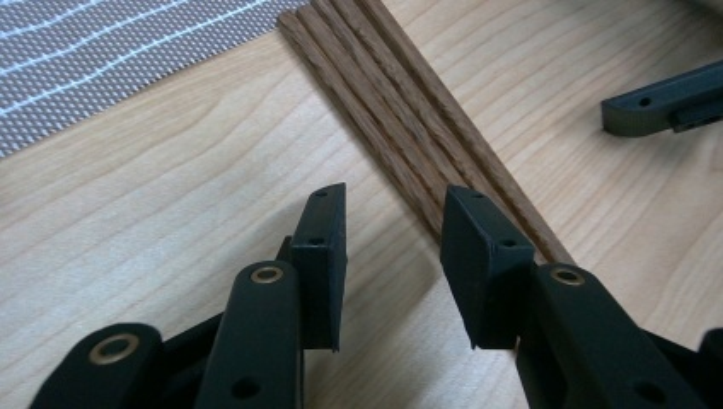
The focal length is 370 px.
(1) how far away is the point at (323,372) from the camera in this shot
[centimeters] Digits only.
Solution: 9.9
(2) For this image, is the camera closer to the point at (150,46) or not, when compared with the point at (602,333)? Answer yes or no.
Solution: No.
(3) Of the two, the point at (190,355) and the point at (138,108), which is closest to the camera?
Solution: point at (190,355)
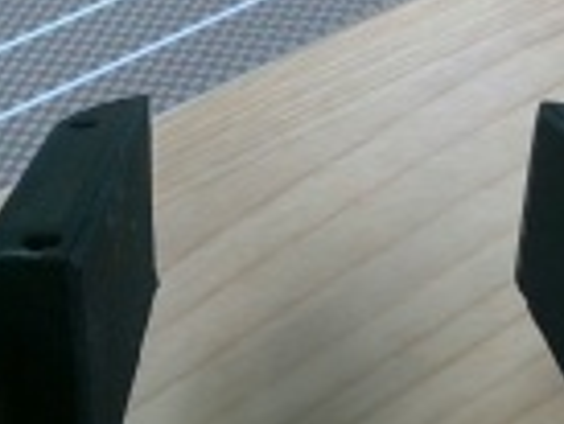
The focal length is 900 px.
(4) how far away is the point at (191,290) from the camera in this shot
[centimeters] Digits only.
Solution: 13.5
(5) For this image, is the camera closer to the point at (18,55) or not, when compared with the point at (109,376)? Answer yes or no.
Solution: No.
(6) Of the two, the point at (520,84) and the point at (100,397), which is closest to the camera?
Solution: point at (100,397)
